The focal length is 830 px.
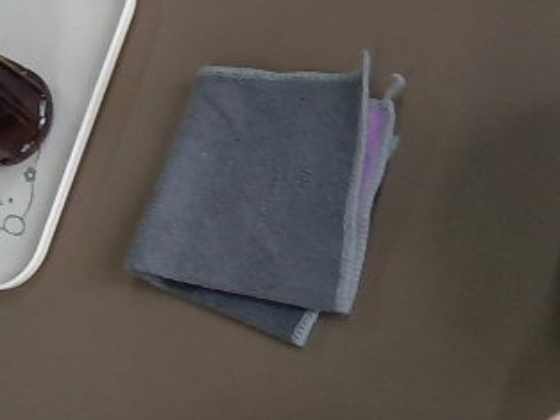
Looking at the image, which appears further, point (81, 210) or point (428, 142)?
point (81, 210)

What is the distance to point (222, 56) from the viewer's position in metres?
0.48

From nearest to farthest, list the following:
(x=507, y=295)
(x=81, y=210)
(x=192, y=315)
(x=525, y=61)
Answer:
(x=507, y=295)
(x=525, y=61)
(x=192, y=315)
(x=81, y=210)

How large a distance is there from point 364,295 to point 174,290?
10.7cm

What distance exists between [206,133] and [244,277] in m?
0.09

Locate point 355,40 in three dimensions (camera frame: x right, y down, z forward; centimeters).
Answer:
(4.0, -9.0, 44.4)

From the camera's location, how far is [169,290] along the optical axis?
0.45 metres

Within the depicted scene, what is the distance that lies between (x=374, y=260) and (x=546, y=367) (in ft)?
0.31

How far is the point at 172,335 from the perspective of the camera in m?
0.45

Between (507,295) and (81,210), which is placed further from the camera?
(81,210)

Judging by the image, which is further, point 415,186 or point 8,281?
point 8,281

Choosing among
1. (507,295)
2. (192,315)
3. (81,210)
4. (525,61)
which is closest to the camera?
(507,295)

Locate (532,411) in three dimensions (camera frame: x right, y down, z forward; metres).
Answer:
(0.109, 0.088, 0.361)

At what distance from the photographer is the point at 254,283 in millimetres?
423

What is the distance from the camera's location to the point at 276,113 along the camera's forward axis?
443 mm

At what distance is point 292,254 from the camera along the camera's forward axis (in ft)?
1.37

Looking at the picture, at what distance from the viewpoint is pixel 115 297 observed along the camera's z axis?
0.47 meters

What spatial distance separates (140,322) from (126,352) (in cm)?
1.9

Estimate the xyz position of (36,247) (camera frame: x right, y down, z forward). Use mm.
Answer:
(-149, 23, 500)

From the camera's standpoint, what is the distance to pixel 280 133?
438mm

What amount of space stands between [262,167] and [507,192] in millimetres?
125

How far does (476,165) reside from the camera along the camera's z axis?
1.310 feet

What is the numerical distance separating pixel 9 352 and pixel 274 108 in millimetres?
219
